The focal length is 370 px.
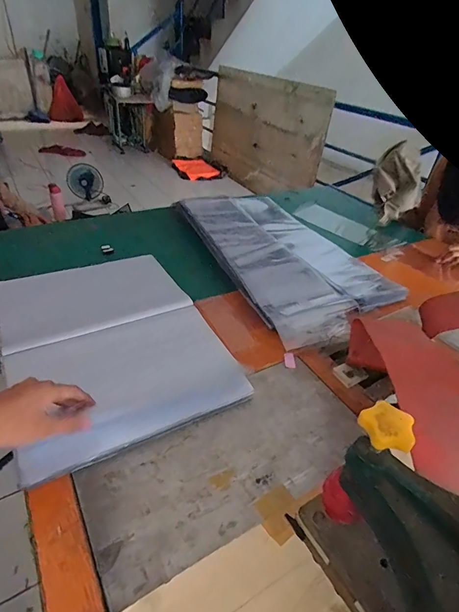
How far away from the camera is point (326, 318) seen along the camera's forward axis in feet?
2.240

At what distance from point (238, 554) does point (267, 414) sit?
0.195 metres

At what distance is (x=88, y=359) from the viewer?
586mm

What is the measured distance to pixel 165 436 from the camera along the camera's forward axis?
19.84 inches

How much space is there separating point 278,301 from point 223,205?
0.441 m

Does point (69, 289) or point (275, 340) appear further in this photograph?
point (69, 289)

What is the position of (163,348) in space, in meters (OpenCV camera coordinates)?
(-0.111, 0.071, 0.613)

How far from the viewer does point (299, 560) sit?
0.398 m

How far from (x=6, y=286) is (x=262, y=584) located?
0.652 m

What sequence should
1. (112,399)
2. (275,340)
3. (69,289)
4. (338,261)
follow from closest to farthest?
(112,399) → (275,340) → (69,289) → (338,261)

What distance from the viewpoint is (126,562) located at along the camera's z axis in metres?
0.386

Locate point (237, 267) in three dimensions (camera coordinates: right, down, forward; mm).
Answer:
(17, -81, 769)

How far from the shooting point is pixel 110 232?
1.027 meters

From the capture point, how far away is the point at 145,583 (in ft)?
1.221

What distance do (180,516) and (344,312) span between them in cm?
44.9

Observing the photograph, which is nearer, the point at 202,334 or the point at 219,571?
the point at 219,571

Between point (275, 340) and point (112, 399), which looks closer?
point (112, 399)

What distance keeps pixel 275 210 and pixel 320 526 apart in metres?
0.932

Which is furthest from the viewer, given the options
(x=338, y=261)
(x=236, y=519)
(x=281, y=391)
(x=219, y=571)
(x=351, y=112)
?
(x=351, y=112)

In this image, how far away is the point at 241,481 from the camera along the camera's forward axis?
0.465 metres

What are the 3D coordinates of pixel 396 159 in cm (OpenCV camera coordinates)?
(47.0, -41.2, 102.6)

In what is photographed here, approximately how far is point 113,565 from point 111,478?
93mm

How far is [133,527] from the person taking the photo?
16.32 inches
